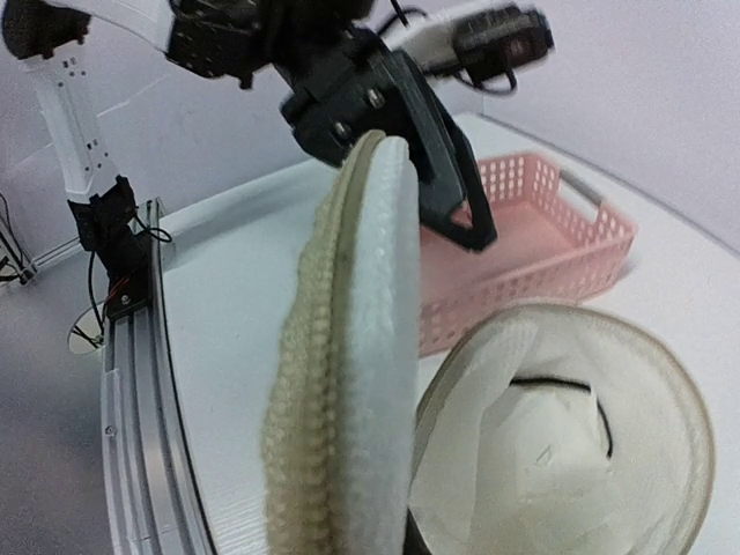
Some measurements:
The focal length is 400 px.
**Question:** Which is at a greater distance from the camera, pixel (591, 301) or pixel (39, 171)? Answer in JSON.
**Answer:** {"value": "pixel (39, 171)"}

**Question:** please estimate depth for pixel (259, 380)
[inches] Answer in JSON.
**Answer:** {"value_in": 14.7}

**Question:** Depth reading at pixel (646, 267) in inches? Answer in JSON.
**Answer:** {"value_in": 15.9}

